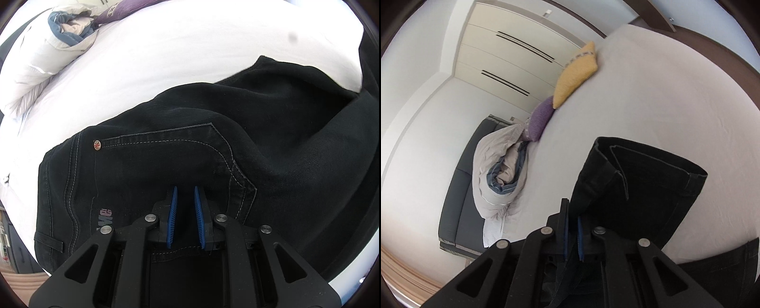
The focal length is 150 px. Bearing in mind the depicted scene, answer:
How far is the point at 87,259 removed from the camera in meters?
0.047

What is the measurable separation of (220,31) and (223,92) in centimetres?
19.7

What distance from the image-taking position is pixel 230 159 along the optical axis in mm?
118

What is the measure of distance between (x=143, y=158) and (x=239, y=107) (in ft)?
0.356

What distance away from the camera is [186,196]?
130 mm

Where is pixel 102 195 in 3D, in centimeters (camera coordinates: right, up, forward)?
(-9.6, -4.7, 14.4)

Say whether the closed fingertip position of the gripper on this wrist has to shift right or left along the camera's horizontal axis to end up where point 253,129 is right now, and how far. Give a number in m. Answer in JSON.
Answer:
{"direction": "right", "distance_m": 0.067}

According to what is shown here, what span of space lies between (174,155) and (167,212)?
5.3cm

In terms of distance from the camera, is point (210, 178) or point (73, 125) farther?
point (73, 125)

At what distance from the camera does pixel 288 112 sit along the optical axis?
0.432ft

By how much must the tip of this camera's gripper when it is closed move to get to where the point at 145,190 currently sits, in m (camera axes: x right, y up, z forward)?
(-0.040, 0.000, 0.005)

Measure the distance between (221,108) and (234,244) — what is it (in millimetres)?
123

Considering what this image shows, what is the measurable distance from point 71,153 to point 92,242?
13.7 centimetres

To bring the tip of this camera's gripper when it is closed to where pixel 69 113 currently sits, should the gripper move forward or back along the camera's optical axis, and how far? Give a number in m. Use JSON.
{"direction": "forward", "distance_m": 0.106}

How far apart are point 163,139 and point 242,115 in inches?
3.25

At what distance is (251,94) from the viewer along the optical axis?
5.41 inches

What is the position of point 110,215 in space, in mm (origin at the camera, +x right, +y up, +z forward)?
(-84, -68, 139)

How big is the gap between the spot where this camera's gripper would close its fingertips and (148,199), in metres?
0.037

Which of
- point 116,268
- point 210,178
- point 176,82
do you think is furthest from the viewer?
point 176,82

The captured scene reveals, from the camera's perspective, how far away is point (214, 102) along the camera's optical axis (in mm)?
143

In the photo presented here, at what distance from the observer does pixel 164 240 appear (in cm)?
6.9

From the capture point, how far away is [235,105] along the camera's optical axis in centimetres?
13.9

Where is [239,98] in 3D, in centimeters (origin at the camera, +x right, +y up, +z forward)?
(5.6, 5.9, 13.9)

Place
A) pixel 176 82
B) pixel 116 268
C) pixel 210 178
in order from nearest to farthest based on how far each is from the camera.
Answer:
1. pixel 116 268
2. pixel 210 178
3. pixel 176 82

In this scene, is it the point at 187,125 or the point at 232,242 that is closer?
the point at 232,242

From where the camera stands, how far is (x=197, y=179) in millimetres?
128

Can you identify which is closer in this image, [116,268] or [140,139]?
[116,268]
